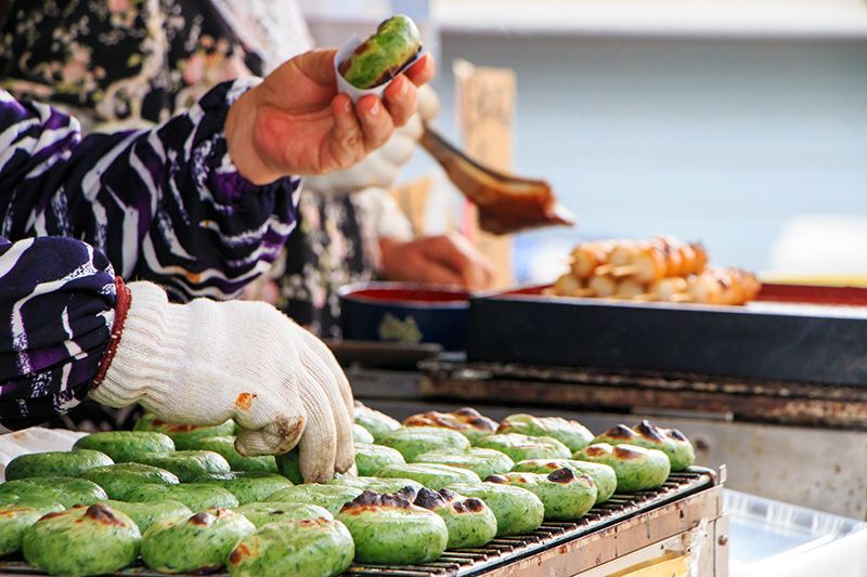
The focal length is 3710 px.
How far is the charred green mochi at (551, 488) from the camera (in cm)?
222.3
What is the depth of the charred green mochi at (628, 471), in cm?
230.3
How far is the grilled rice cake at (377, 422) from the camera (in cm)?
245.1
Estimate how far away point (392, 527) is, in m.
2.116
